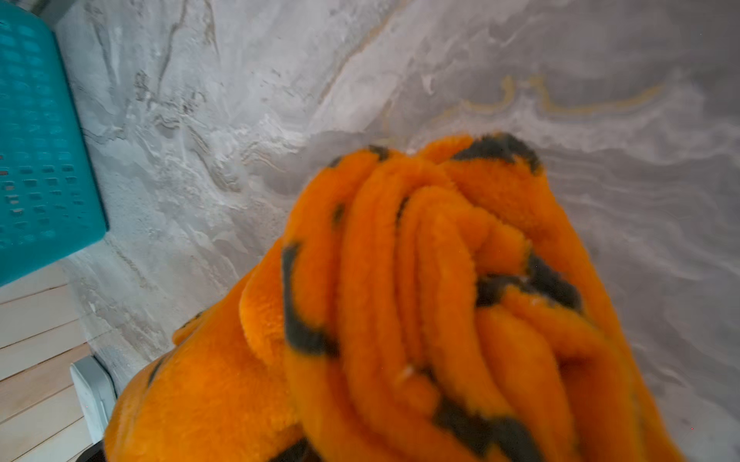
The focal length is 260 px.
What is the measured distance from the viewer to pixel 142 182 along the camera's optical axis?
0.220 metres

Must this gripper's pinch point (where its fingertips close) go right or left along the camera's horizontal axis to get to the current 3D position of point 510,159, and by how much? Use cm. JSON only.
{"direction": "right", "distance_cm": 4.0}

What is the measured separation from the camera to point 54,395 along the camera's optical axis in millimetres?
461

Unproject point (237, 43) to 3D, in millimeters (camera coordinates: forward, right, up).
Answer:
(133, -61, 89)

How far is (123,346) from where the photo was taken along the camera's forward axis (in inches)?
14.35

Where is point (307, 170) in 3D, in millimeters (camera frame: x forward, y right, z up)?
(130, -25, 27)

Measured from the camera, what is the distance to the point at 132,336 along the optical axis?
0.333 metres

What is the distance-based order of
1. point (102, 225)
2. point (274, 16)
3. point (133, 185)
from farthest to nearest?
1. point (102, 225)
2. point (133, 185)
3. point (274, 16)

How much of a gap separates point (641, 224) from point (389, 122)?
84mm

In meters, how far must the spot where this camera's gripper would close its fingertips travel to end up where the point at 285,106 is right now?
0.117

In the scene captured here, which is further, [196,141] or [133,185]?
[133,185]

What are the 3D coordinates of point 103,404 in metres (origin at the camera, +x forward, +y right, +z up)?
(0.426, -0.418, -0.272)

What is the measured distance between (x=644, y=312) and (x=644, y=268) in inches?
0.51

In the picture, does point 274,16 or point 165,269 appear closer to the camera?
point 274,16

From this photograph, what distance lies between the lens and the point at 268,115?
13.4cm

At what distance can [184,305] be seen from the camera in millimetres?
236

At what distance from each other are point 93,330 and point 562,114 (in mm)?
647

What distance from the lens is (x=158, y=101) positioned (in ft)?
0.589

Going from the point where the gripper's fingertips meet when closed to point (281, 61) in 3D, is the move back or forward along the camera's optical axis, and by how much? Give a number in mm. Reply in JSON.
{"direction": "forward", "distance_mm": 27}

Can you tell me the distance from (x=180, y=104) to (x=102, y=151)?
0.490ft

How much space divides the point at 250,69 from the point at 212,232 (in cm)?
10.7

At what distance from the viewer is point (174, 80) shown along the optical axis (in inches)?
6.53

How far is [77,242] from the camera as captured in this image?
0.826 ft

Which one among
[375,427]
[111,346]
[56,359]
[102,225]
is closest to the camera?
[375,427]

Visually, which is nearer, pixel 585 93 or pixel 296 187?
pixel 585 93

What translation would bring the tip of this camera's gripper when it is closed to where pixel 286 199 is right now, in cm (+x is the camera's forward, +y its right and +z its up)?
(4.6, -3.9, 6.6)

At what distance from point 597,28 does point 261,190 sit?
0.485ft
